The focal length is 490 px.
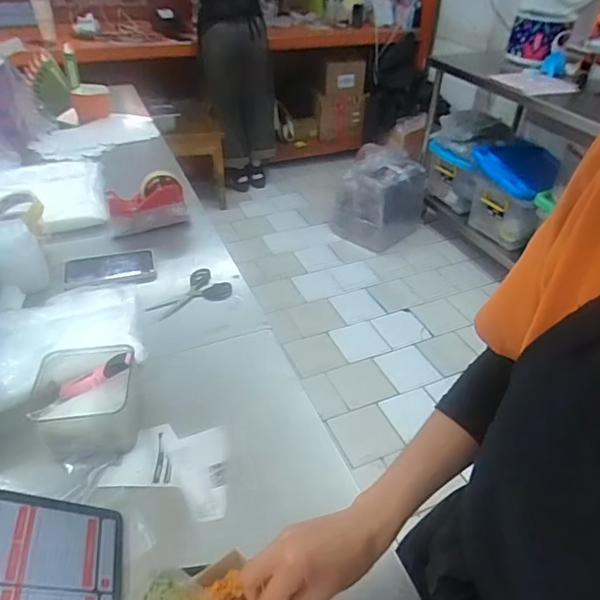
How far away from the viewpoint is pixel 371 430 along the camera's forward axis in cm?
174.5

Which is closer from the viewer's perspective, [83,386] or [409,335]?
[83,386]

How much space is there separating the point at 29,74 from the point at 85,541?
1538 mm

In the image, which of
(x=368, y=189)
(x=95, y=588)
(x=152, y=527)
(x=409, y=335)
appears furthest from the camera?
(x=368, y=189)

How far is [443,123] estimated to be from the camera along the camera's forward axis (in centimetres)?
250.8

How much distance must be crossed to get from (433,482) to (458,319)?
1857 millimetres

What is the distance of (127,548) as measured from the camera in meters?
0.525

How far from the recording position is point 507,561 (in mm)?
353

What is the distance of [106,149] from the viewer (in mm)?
1468

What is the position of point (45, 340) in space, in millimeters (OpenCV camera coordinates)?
(-396, 64, 760)

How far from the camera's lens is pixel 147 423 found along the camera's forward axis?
0.670 metres

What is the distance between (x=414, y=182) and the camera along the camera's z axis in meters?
2.465

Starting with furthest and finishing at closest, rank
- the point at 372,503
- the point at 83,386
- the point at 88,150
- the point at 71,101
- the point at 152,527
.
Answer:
the point at 71,101 → the point at 88,150 → the point at 83,386 → the point at 152,527 → the point at 372,503

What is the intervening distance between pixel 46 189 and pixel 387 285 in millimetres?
1568

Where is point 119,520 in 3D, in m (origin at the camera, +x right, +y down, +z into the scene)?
(-0.200, 0.244, 0.543)

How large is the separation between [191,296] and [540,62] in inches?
82.12

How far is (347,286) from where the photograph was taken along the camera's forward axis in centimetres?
234.4

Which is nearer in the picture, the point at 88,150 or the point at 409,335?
the point at 88,150

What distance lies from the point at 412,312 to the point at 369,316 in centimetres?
21.0

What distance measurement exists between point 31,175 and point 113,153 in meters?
0.256

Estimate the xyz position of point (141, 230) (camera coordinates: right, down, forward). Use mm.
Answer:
(-341, -150, 1053)

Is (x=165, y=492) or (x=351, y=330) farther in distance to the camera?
(x=351, y=330)

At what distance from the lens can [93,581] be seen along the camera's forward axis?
0.478m
